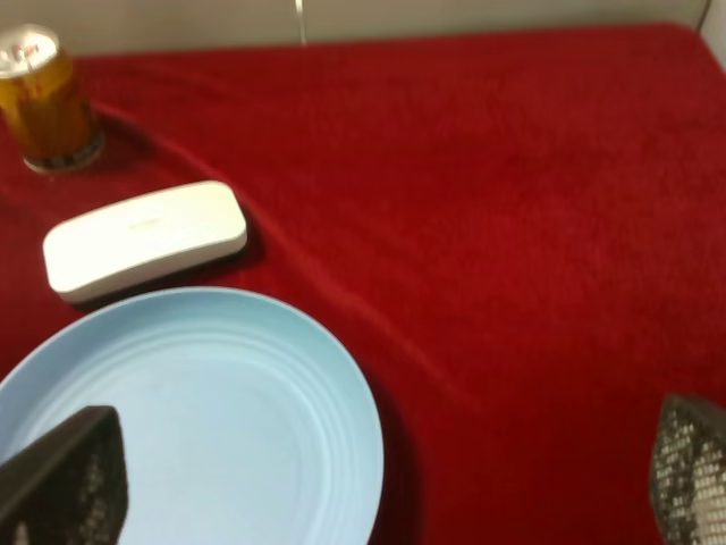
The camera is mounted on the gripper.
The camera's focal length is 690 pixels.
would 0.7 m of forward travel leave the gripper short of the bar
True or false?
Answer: false
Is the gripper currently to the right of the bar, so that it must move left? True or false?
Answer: true
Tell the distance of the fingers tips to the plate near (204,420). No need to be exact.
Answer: 0.30 m
